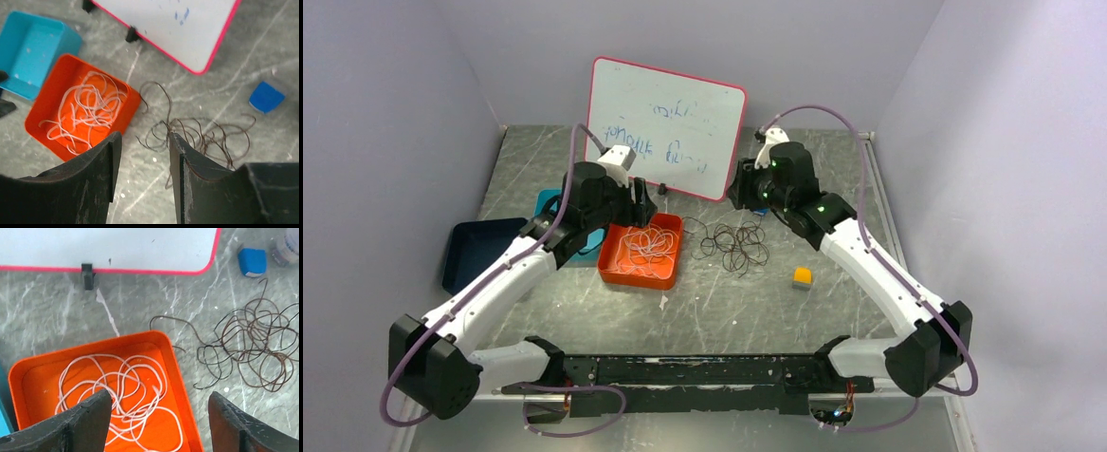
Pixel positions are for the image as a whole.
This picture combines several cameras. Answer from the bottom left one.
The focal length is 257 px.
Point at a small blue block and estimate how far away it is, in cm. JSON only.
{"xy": [251, 261], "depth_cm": 41.9}
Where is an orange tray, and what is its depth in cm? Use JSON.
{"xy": [192, 440], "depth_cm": 32.9}
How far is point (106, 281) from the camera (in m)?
0.369
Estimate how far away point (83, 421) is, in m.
0.100
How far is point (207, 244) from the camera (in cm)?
34.3
